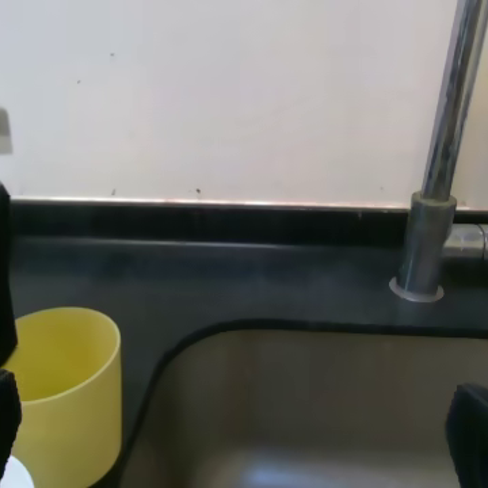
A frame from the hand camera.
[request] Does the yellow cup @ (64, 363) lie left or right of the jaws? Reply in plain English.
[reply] The side of the gripper that the yellow cup @ (64, 363) is on is the left.
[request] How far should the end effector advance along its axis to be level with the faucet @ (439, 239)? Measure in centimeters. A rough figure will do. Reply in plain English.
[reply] The approach depth from the fingertips to the faucet @ (439, 239) is about 27 cm.
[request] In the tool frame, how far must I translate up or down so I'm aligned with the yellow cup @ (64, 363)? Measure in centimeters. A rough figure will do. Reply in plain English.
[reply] The gripper's vertical error to the yellow cup @ (64, 363), expressed in its own frame, is 12 cm down.
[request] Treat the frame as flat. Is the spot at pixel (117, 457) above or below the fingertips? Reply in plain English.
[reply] In the frame, the spot at pixel (117, 457) is below the fingertips.
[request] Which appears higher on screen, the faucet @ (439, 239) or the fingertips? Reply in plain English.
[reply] In the photo, the faucet @ (439, 239) appears higher than the fingertips.
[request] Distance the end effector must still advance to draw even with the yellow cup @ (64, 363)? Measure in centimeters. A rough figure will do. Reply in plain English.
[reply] The approach depth from the fingertips to the yellow cup @ (64, 363) is about 13 cm.
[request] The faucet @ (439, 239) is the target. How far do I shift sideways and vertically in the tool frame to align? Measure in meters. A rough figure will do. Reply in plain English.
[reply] To line the gripper up with the faucet @ (439, 239) in its own frame, it should move 0.17 m to the right and 0.10 m down.
